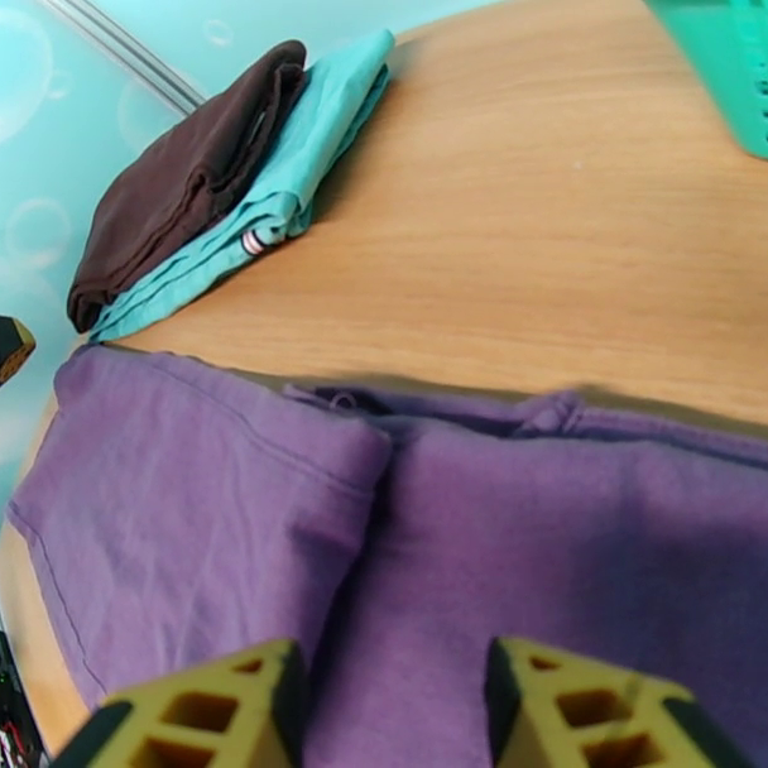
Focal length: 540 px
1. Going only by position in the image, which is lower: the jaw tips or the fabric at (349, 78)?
In the image, the jaw tips appear lower than the fabric at (349, 78).
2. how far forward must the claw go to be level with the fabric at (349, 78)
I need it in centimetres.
Roughly 32.2 cm ahead of the tips.
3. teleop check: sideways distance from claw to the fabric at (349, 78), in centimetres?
Looks like 3.4 cm to the left.
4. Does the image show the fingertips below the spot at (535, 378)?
Yes.
